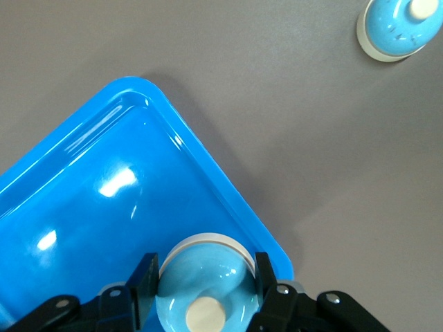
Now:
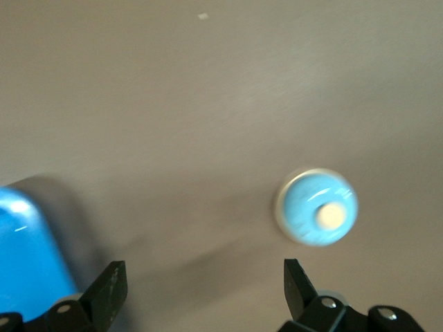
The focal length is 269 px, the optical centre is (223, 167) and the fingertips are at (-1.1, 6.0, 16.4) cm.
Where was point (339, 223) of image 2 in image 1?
[434, 8]
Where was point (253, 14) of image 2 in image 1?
out of view
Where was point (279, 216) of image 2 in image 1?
[365, 41]
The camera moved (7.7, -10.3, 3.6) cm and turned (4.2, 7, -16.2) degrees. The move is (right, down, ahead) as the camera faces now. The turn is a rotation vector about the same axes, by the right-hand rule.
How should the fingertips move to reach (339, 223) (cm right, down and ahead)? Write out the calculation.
Match in image 1: (434, 8)
Lens distortion: small
With the camera's turn undone = (434, 8) rotated by (-4.2, -7, 16.2) degrees = (409, 98)
Shift in y = 98 - 223 = -125 px
Pixels from centre = 98 - 167 = -69 px
Depth = (focal length * move down - pixels from centre * move ahead) / shift = (269 * (-10.3) - (-69) * 3.6) / (-125) = (-2770.7 - (-248.4)) / (-125) = -2522.3 / (-125) = 20.2 cm
Right of the camera = (x - centre x) * depth / focal length = (339 - 223) * 20.2 / 269 = 8.7 cm
Down from the camera = (y - centre y) * depth / focal length = (223 - 167) * 20.2 / 269 = 4.2 cm
Offset = (right, down, depth) - fingertips = (8.7, 4.2, 20.2) - (-1.1, 6.0, 16.4) = (9.8, -1.8, 3.8) cm
Between the fingers? no
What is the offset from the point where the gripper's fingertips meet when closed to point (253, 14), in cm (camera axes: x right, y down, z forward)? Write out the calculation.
Match in image 1: out of view, so can't triangulate
Depth by eye ≈ 22.6 cm
Right of the camera ≈ 2.6 cm
Down from the camera ≈ -13.0 cm
Offset = (right, down, depth) - fingertips = (2.6, -13.0, 22.6) - (-1.1, 6.0, 16.4) = (3.7, -19.0, 6.2) cm
Between the fingers? no
